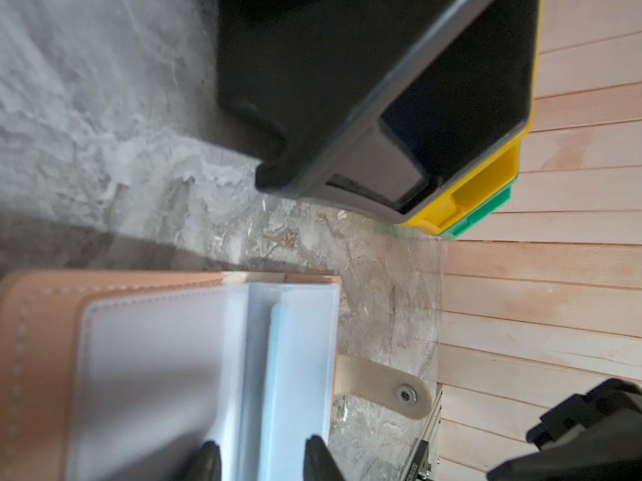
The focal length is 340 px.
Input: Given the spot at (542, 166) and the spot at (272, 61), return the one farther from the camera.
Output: Ranking the spot at (542, 166) and the spot at (272, 61) by depth, the farther comes out as the spot at (542, 166).
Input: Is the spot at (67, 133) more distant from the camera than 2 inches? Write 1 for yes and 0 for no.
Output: 1
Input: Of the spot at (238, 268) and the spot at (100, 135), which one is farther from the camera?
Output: As for the spot at (100, 135) and the spot at (238, 268), the farther away is the spot at (238, 268).
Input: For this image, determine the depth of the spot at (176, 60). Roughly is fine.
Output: In camera coordinates, the spot at (176, 60) has a depth of 3 inches.
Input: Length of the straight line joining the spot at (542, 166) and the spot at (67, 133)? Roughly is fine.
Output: A straight line from the spot at (542, 166) to the spot at (67, 133) would be 31 inches long.
